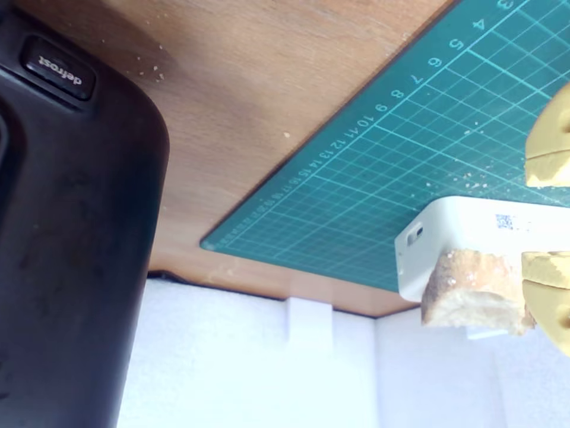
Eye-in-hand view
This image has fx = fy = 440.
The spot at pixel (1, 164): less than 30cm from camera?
yep
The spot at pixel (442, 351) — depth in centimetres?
roughly 60.7cm
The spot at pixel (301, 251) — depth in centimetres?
roughly 49.2cm
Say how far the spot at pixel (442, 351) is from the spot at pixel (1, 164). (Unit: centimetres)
roughly 58.5cm
